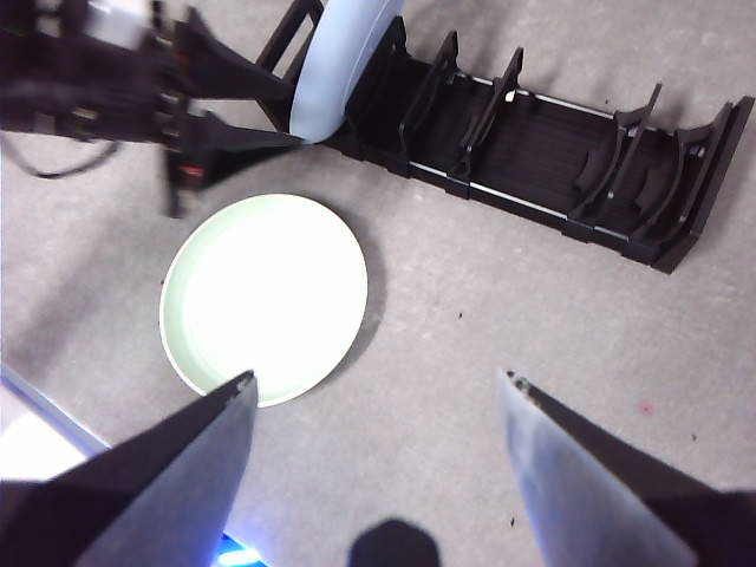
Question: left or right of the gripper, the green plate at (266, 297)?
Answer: left

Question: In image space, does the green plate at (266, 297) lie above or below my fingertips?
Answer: above

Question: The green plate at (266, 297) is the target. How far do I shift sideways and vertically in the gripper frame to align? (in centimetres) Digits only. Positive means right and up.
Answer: -11.4, -12.5

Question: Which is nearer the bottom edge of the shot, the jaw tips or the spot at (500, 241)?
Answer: the jaw tips

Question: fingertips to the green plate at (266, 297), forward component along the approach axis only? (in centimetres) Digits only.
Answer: 35.2

